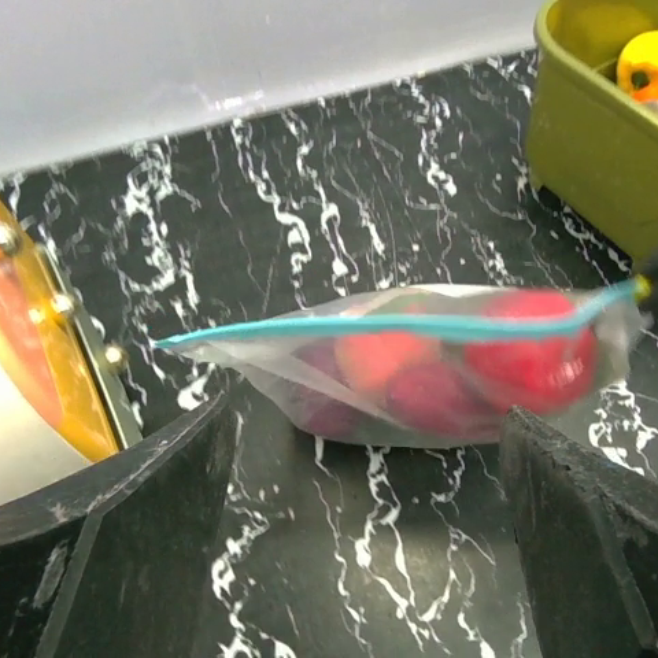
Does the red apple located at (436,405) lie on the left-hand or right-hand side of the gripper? Right.
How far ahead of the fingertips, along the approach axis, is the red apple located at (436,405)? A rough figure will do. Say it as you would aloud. Ten centimetres.
